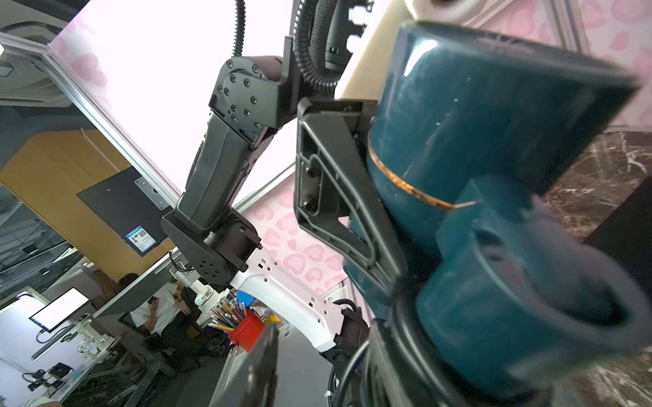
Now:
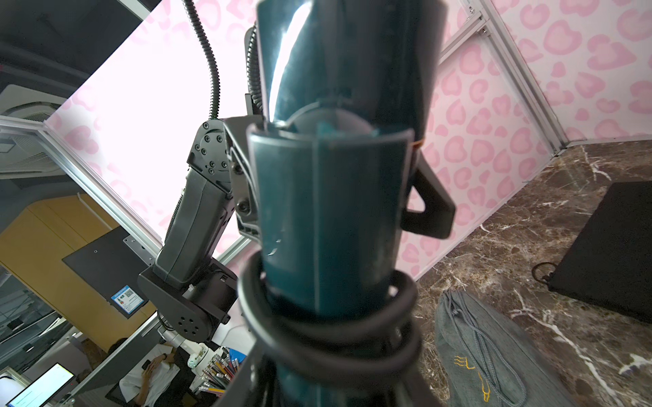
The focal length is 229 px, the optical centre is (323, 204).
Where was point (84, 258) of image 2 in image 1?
[98, 196]
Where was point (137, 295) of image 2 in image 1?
[150, 236]
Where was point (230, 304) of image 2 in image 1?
[247, 254]
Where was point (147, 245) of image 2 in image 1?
[159, 189]
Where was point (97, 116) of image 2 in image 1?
[105, 44]
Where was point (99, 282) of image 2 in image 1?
[113, 219]
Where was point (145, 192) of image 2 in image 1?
[157, 134]
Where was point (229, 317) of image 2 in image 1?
[247, 267]
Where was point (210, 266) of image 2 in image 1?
[229, 215]
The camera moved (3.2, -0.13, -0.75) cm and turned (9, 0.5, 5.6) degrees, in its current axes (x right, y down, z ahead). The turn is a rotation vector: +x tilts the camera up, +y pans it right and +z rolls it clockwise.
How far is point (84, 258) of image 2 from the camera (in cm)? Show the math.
Same point in image 1: (98, 196)
Lens distortion: small
Without the rotation = (98, 196) rotated by (-9, -0.5, -5.6) degrees = (93, 255)
Parallax in x = 93 - 84 = 9 px, too small to triangulate
Depth ≈ 63.8 cm
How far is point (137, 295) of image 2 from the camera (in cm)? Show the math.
Same point in image 1: (150, 236)
Lens distortion: small
Without the rotation = (150, 236) rotated by (-9, -0.5, -5.6) degrees = (145, 292)
Parallax in x = 145 - 137 = 8 px, too small to triangulate
Depth ≈ 68.9 cm
